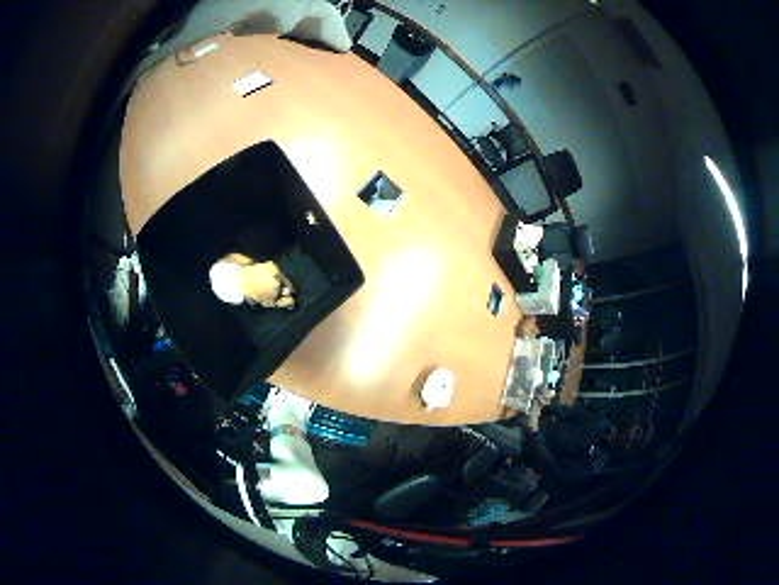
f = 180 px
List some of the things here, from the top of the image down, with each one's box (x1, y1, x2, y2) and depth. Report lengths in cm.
- black office chair: [521, 149, 582, 222], 82.8 cm
- white round object: [421, 368, 455, 410], 50.7 cm

